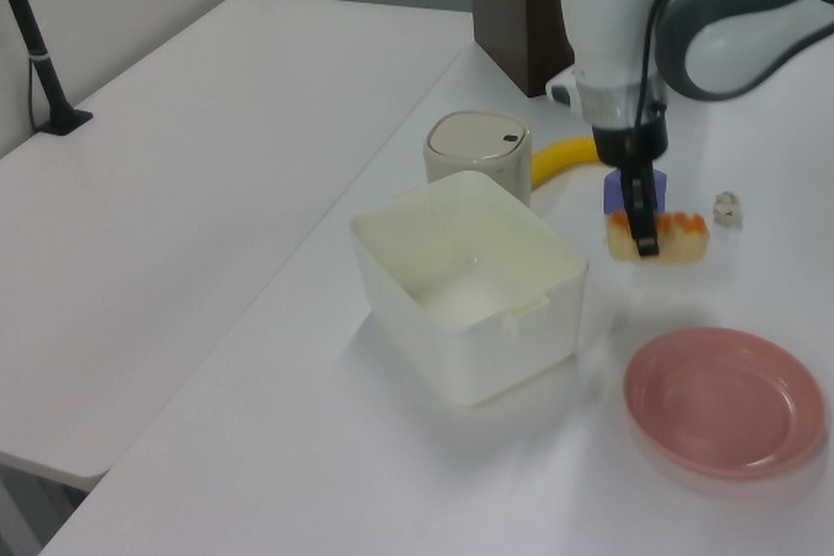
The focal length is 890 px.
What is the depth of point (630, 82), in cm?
84.3
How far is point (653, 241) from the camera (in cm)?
96.9
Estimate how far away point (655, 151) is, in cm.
90.1
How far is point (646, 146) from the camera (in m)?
0.893
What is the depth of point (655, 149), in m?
0.900
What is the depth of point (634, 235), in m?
0.933
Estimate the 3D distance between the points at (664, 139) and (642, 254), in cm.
13.8
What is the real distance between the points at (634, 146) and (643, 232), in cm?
9.9
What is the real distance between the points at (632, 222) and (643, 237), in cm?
3.0
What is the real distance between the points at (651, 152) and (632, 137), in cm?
2.6
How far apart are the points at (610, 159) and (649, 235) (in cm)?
9.3
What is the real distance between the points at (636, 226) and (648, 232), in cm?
2.1
